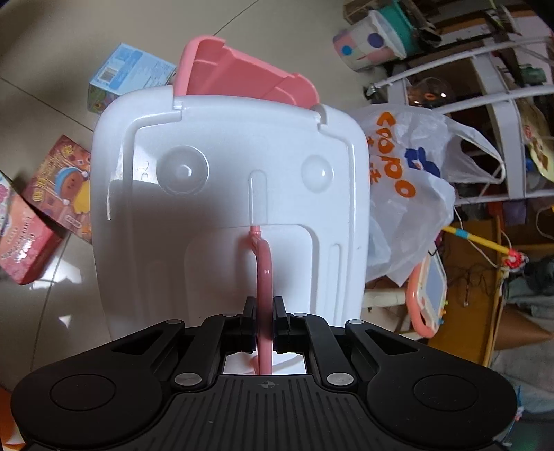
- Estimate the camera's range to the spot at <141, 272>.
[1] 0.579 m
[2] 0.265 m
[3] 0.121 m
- 3
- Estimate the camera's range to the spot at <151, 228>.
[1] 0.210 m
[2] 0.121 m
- 2
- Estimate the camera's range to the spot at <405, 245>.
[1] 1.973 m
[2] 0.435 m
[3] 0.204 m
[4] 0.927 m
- 2
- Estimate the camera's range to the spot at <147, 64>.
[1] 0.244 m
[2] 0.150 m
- 1
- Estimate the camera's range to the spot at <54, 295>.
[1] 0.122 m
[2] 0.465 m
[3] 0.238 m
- 3
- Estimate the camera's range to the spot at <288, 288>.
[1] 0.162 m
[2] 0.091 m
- 1
